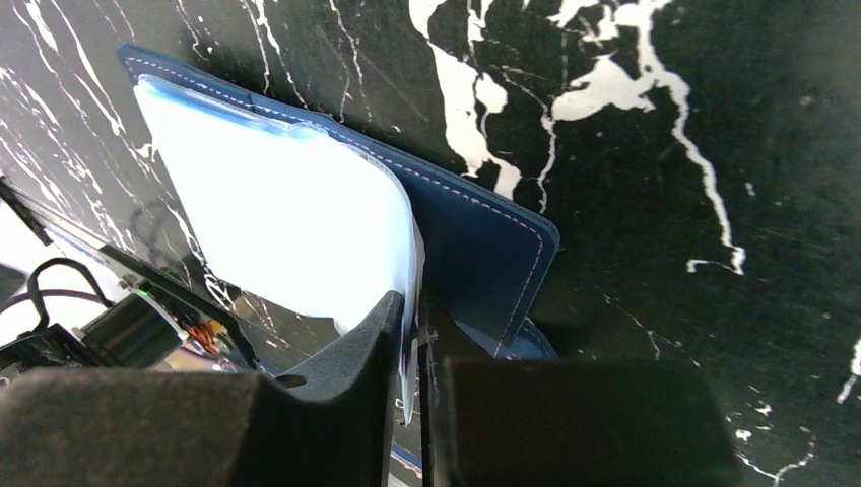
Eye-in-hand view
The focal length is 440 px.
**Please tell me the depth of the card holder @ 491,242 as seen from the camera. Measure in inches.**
4.7

